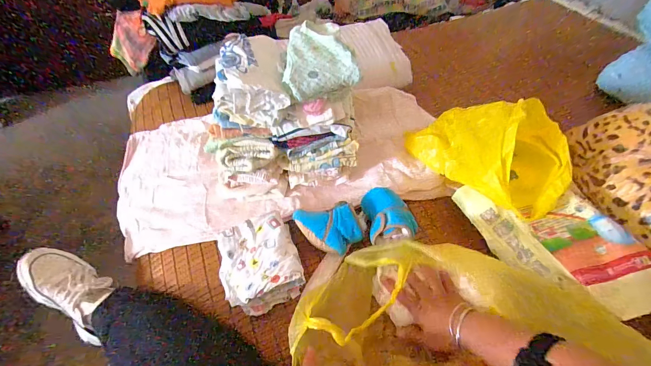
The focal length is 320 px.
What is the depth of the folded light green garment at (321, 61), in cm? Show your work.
Opposite edges: (306, 20), (306, 100)
Actual size ≈ 13.9 cm
Size in the image = 100 − 20 = 80 px
Distance from the camera = focal length × actual size ÷ size in the image = 320 × 13.9 ÷ 80 = 55.6 cm
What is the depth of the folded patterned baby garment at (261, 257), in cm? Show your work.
Opposite edges: (238, 224), (266, 313)
Actual size ≈ 17.0 cm
Size in the image = √((266 − 238)² + (313 − 224)²) = 93 px
Distance from the camera = focal length × actual size ÷ size in the image = 320 × 17.0 ÷ 93 = 58.5 cm
